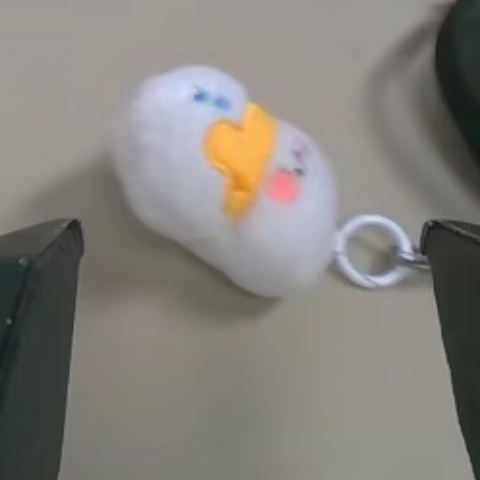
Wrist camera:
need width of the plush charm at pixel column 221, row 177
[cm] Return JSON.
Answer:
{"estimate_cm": 4.0}
